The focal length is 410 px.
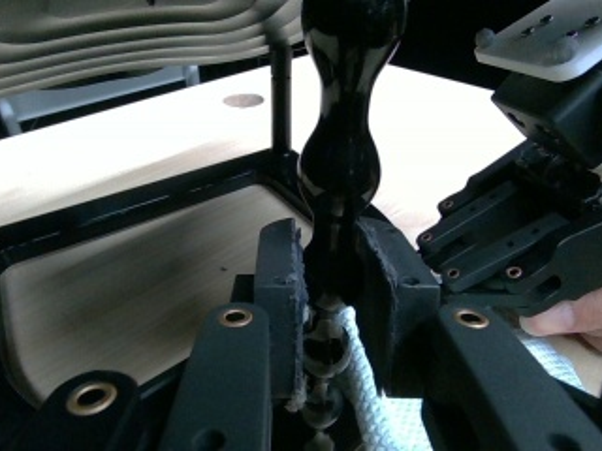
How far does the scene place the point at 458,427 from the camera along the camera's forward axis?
0.064 metres

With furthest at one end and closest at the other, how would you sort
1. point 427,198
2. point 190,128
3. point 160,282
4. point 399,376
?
1. point 190,128
2. point 427,198
3. point 160,282
4. point 399,376

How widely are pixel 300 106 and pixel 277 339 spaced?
42.6 cm

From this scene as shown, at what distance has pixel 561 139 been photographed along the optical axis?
0.458ft

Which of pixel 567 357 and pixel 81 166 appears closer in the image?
pixel 567 357

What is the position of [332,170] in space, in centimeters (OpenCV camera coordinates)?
(0.6, -1.1, 8.4)

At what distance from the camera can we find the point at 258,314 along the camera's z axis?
0.072m

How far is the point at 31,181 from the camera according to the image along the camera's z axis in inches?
13.06

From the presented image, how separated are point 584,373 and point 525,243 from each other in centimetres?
9.9

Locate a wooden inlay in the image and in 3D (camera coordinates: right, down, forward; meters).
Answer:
(128,282), at (-0.104, 0.035, 0.244)

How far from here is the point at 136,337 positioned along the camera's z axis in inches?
8.35

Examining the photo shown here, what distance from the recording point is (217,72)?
176.6 cm

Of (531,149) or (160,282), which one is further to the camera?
(160,282)

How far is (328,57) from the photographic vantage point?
0.076 meters

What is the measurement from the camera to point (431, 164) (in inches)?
14.50

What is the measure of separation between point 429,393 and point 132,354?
0.172 m

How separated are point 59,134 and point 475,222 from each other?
401 mm

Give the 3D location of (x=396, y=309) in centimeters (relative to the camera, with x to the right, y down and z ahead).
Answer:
(1.7, 1.5, 7.6)
